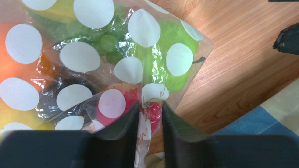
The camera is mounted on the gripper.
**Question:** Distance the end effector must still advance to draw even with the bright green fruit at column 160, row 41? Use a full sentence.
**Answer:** Moving straight along its axis, the tool tip reaches the level of the bright green fruit at column 160, row 41 after 0.032 m.

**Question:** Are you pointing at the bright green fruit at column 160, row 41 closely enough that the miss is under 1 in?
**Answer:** No.

